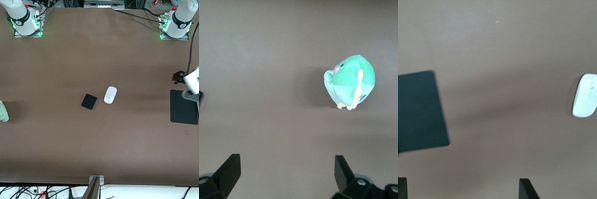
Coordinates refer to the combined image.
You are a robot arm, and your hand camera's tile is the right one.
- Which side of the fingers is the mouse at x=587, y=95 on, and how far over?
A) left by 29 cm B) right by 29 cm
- B) right by 29 cm
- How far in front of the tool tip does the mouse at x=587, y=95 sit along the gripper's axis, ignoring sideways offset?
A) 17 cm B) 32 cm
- B) 32 cm
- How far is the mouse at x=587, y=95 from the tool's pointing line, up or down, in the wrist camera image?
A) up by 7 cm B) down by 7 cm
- A) up by 7 cm
